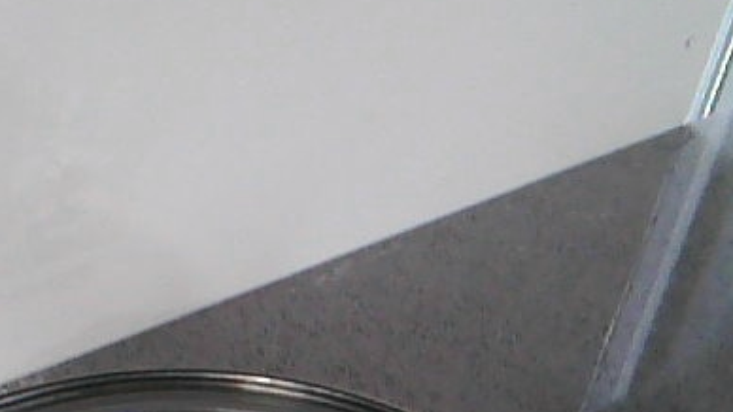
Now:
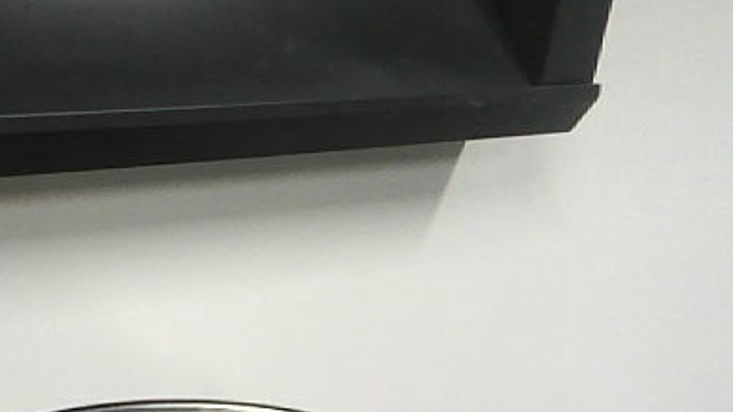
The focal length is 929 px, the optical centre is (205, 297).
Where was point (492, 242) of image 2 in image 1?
out of view
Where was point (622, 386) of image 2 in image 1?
[507, 30]
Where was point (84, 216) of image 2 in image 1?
out of view
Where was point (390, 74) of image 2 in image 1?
out of view
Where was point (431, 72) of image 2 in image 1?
out of view
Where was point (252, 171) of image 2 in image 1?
out of view
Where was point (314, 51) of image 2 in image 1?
out of view
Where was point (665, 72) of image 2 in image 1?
out of view
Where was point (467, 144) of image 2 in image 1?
out of view
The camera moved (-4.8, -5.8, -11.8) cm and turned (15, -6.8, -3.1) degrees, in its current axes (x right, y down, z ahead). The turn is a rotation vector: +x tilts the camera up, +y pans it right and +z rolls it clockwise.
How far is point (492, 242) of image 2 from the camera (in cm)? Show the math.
In image 1: out of view, so can't triangulate
Depth by eye: about 51.2 cm
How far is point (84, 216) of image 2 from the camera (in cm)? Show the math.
In image 1: out of view, so can't triangulate
Depth by eye: about 39.5 cm
